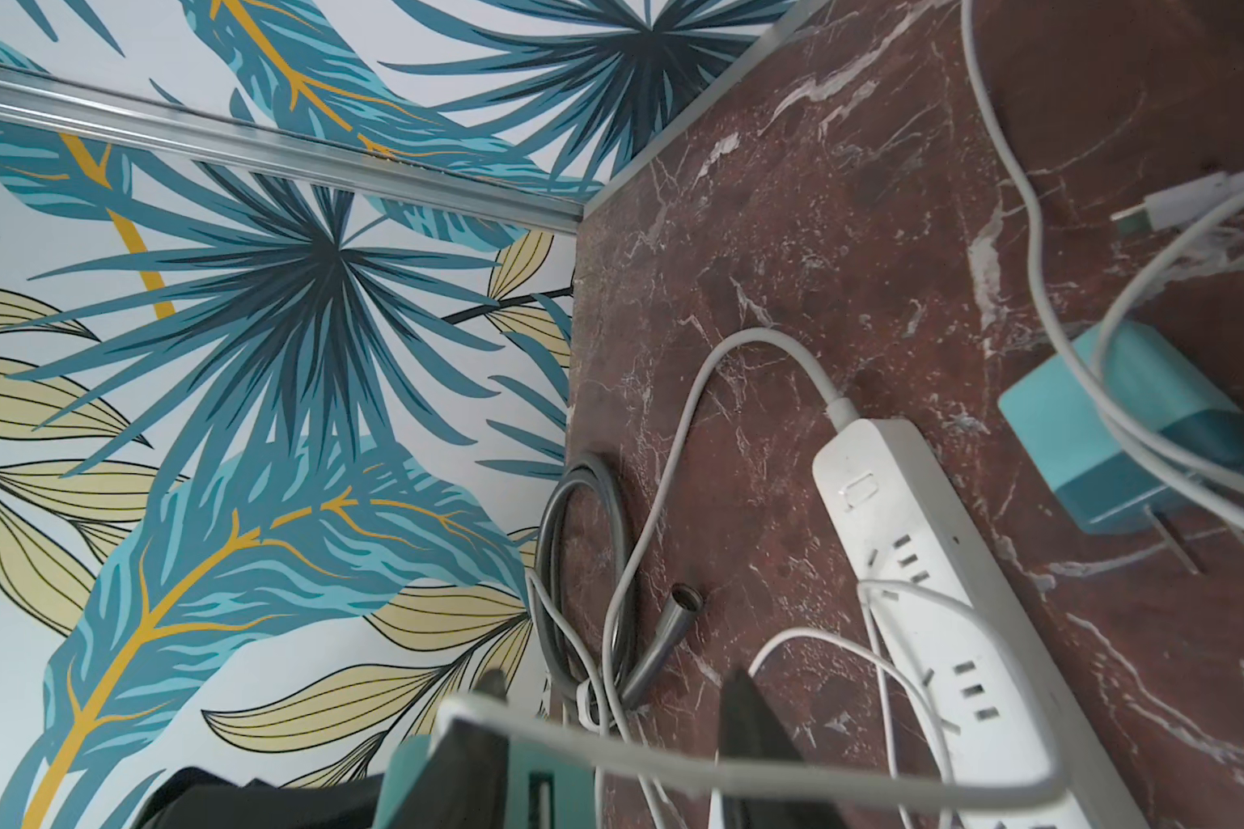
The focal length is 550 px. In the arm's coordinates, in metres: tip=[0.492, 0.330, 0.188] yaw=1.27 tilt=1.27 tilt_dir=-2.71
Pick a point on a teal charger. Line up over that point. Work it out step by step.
Teal charger: at (1110, 494)
Where the gripper would land: (1130, 653)
Error right in the image ~ 0.017 m (measured parallel to the ground, though from here the point appears left of the landing spot)
Error up in the image ~ 0.039 m
Image right, in the arm's axes = (cos(yaw), sin(yaw)) = (cos(1.27), sin(1.27)) = (0.296, 0.955)
Image up, in the arm's axes = (-sin(yaw), cos(yaw)) = (-0.955, 0.296)
Move = error right * image right + error up * image up = 0.017 * (0.296, 0.955) + 0.039 * (-0.955, 0.296) = (-0.032, 0.028) m
Target = tip + move = (0.492, 0.330) + (-0.032, 0.028) = (0.460, 0.358) m
Distance to move = sqrt((-0.032)**2 + 0.028**2) = 0.043 m
Already lined up (within 0.02 m)? 0.043 >= 0.02, so no
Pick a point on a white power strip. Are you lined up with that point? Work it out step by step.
White power strip: at (910, 538)
Where the gripper would land: (1130, 653)
Error right in the image ~ -0.047 m
Error up in the image ~ 0.033 m
Image right, in the arm's axes = (cos(yaw), sin(yaw)) = (cos(1.27), sin(1.27)) = (0.296, 0.955)
Image up, in the arm's axes = (-sin(yaw), cos(yaw)) = (-0.955, 0.296)
Move = error right * image right + error up * image up = -0.047 * (0.296, 0.955) + 0.033 * (-0.955, 0.296) = (-0.045, -0.035) m
Target = tip + move = (0.492, 0.330) + (-0.045, -0.035) = (0.447, 0.295) m
Distance to move = sqrt((-0.045)**2 + (-0.035)**2) = 0.057 m
Lined up (within 0.02 m)? 0.057 >= 0.02, so no
